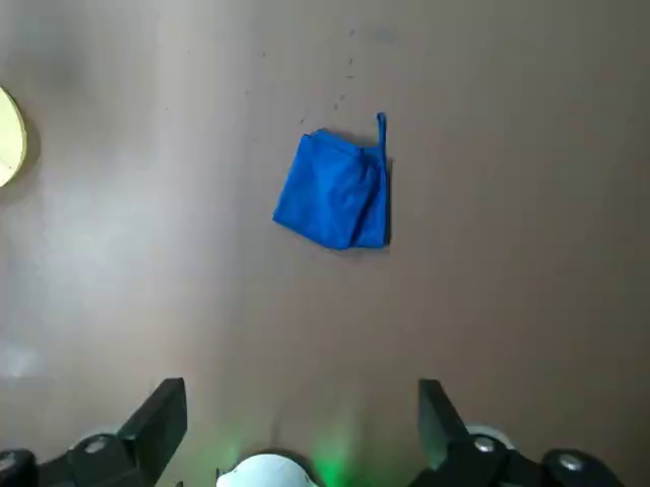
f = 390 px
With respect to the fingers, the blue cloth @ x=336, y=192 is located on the right.
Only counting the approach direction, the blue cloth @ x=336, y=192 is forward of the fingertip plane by 40.3 cm.
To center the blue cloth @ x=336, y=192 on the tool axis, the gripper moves 2.1 cm to the right and 8.2 cm up.
